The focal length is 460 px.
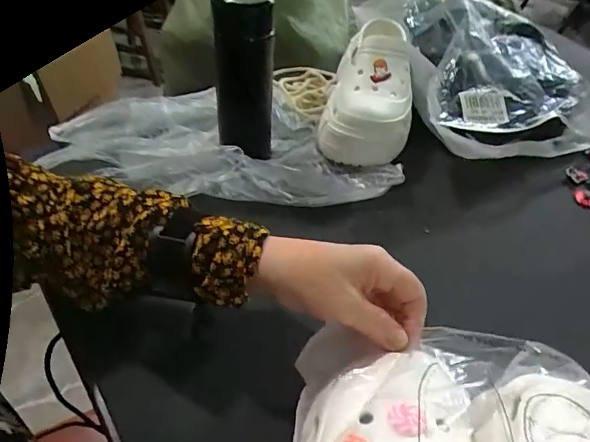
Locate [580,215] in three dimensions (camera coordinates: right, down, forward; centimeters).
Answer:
(34.2, -0.6, 55.4)

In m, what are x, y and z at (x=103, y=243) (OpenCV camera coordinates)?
(-0.148, 0.018, 0.358)

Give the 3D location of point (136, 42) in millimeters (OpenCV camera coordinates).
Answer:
(-862, -970, 2512)

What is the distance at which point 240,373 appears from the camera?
37.0 centimetres

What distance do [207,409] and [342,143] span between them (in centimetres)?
33.9

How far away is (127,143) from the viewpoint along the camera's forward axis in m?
0.533

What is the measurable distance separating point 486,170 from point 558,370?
0.342 m

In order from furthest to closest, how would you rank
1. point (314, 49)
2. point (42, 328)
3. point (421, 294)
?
point (314, 49) → point (42, 328) → point (421, 294)

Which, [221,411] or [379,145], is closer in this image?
[221,411]

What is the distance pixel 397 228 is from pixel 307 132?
0.600 ft

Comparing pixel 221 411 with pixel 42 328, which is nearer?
pixel 221 411

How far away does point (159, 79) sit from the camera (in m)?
2.401

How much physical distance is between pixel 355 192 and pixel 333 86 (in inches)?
8.43

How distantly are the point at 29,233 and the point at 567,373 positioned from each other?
38.6 cm

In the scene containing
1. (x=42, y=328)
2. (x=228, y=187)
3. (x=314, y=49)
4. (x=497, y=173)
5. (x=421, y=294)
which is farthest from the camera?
(x=314, y=49)

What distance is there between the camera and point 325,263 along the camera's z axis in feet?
1.043

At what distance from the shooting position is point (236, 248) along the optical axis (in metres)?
0.324

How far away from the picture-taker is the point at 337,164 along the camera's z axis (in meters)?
0.584

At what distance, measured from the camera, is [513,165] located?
61.4cm

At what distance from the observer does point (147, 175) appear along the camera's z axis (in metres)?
0.519

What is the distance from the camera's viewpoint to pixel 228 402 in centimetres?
36.9

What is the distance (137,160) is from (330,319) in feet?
1.020

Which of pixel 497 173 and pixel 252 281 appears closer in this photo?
pixel 252 281
